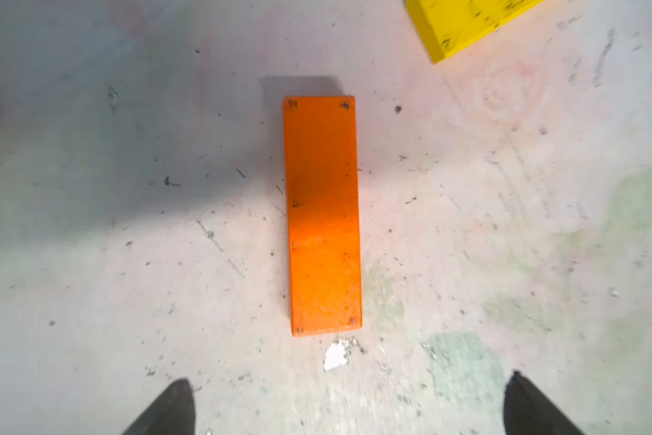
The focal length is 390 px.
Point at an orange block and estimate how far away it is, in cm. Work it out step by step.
Position in the image: (319, 119)
Edge pixels: (288, 216), (358, 213)
Span in pixels = √((358 − 288)² + (216 − 213)²) = 70 px
Physical span ≈ 2.7 cm
Depth = focal length × physical span ÷ span in pixels = 390 × 2.7 ÷ 70 = 15.0 cm
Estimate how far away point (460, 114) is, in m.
0.178
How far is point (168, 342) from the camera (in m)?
0.157
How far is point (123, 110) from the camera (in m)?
0.151
